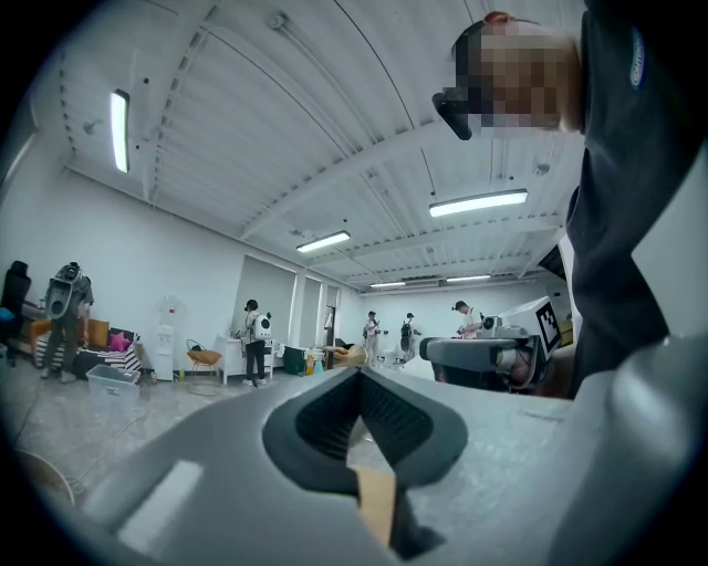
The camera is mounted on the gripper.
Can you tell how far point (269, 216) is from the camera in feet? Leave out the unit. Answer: 7.3
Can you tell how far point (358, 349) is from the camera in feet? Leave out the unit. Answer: 14.1
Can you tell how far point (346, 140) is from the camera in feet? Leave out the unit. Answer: 4.2
